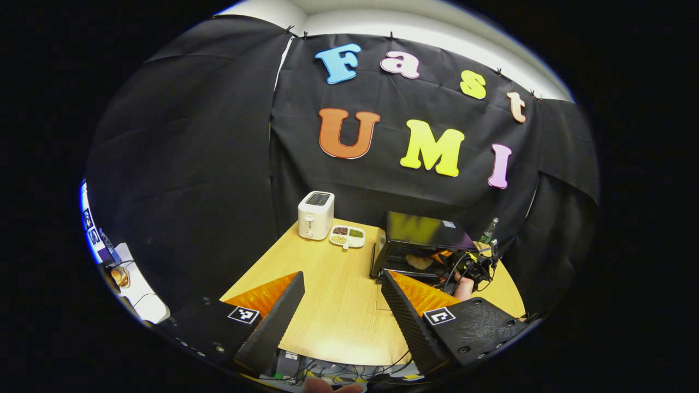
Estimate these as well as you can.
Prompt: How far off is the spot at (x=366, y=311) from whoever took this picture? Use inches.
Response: Around 15 in.

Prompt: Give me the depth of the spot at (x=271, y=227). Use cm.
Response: 103 cm.

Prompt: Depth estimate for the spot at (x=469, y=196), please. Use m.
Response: Its depth is about 0.82 m.

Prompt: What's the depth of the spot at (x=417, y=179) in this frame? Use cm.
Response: 85 cm.

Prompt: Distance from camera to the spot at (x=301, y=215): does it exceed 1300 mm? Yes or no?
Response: No

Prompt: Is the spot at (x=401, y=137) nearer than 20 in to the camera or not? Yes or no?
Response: No

